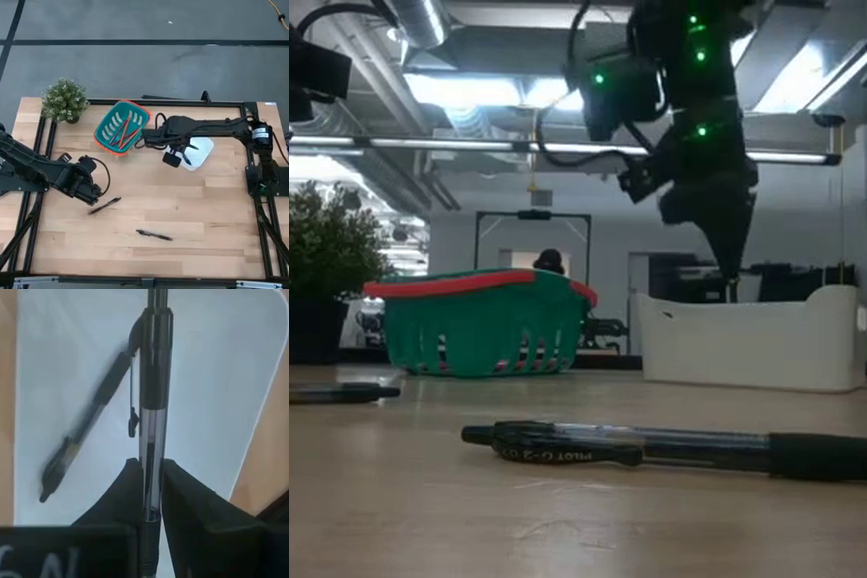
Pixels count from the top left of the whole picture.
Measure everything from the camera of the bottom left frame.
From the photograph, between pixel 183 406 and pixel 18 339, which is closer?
pixel 18 339

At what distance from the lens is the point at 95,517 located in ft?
0.197

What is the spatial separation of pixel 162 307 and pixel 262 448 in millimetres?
293

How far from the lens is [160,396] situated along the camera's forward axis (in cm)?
9.0

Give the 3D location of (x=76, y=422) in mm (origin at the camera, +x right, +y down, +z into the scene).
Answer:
(-52, -8, 196)

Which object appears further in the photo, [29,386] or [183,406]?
[183,406]

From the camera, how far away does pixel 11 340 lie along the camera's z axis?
154 millimetres

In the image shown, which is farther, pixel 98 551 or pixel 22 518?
pixel 22 518

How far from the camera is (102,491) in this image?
234 mm

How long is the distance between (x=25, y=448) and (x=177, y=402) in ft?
0.435

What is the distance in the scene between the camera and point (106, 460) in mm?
223

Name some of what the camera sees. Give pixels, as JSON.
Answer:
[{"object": "white tray", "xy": [221, 409]}]

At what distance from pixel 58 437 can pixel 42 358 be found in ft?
0.196

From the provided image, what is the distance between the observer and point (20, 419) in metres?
0.175

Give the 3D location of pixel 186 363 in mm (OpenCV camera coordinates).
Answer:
(35, -59, 224)

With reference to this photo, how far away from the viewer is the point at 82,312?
0.168 metres

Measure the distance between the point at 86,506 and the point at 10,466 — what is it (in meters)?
0.078

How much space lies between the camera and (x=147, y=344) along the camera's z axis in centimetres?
8.4
